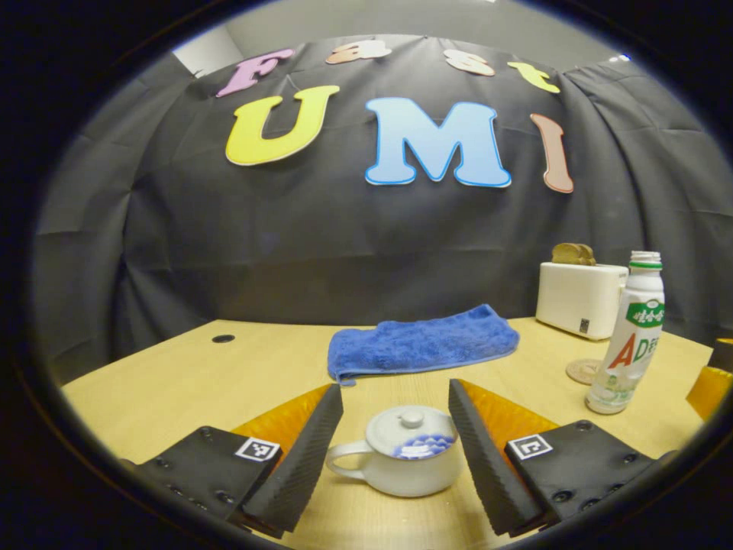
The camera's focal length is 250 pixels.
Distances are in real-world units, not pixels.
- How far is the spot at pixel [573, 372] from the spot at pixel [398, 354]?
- 285 millimetres.
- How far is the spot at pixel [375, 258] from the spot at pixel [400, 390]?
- 355 millimetres.
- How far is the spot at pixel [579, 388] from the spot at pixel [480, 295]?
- 383 millimetres.
